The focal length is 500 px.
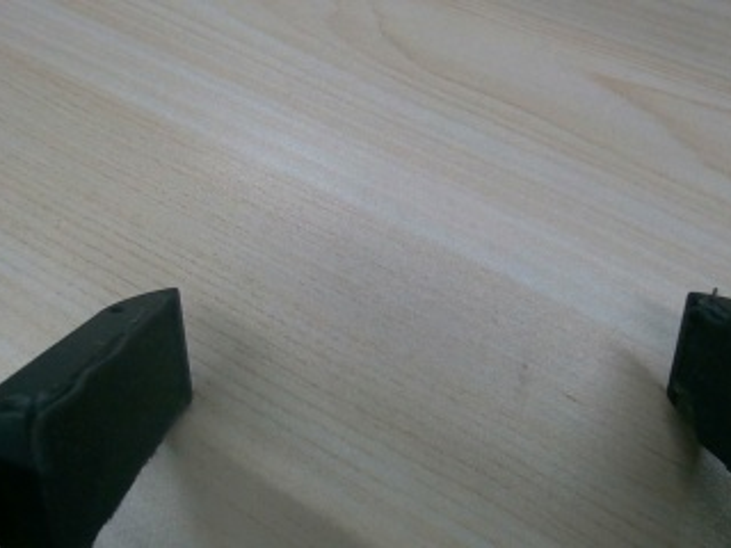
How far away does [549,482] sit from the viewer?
8.9cm

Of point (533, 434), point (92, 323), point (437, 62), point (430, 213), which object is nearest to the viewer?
point (92, 323)

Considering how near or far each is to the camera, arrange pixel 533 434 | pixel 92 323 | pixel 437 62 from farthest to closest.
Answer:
pixel 437 62, pixel 533 434, pixel 92 323

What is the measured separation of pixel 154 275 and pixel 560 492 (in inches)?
3.71

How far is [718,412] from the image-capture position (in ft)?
0.24

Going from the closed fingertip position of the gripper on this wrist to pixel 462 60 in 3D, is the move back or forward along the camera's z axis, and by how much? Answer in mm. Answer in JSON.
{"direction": "forward", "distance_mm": 27}

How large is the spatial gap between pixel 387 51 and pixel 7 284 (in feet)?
0.37

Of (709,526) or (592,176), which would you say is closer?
(709,526)

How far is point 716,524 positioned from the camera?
85 millimetres

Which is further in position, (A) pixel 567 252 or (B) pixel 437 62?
(B) pixel 437 62

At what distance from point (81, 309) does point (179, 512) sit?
0.160 feet

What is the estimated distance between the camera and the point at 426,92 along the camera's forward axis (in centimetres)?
13.4

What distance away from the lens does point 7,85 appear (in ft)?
0.46

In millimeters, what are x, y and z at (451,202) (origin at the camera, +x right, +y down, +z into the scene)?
(21, -17, 118)

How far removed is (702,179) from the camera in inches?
4.66

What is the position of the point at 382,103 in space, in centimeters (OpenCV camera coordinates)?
(0.5, -4.6, 13.3)

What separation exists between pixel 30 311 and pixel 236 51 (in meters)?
0.09

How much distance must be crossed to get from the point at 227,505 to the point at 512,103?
4.57 inches

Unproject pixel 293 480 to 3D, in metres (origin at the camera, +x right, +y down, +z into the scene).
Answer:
(-0.013, 0.038, 0.091)

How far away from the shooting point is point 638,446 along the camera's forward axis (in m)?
0.09

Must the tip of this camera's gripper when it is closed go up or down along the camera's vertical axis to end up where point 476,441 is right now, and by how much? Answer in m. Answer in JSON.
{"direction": "down", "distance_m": 0.025}

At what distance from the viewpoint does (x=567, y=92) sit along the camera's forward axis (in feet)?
0.43

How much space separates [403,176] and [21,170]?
9.6 centimetres

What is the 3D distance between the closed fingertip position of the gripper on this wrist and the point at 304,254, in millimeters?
29

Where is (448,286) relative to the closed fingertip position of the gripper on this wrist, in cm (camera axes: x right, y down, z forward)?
(0.5, -0.4, -0.4)

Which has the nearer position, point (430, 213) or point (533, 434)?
point (533, 434)

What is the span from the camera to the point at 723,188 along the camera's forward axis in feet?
0.38
